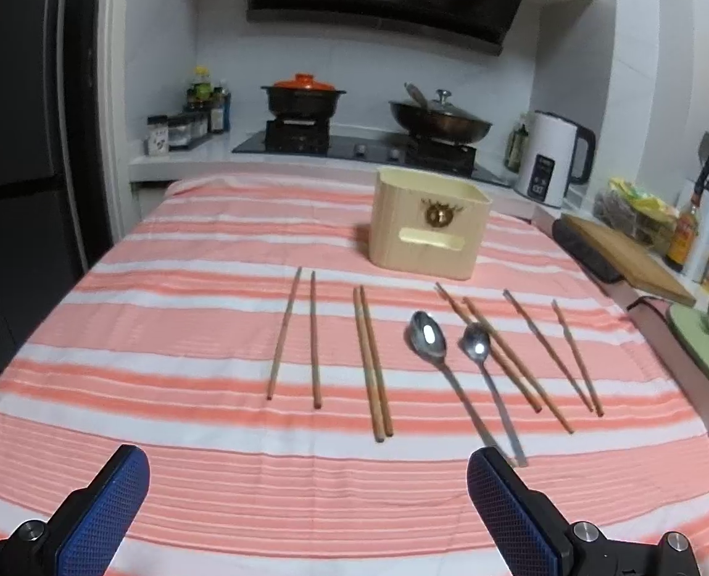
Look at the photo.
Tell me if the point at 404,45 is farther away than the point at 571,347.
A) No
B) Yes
B) Yes
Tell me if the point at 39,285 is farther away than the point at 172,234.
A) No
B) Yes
B) Yes
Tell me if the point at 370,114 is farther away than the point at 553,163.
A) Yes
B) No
A) Yes
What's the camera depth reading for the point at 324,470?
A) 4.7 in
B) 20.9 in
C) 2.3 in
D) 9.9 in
D) 9.9 in
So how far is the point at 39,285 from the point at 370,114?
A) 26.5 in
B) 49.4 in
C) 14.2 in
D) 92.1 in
B) 49.4 in
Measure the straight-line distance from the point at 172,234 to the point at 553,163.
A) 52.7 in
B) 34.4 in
B) 34.4 in
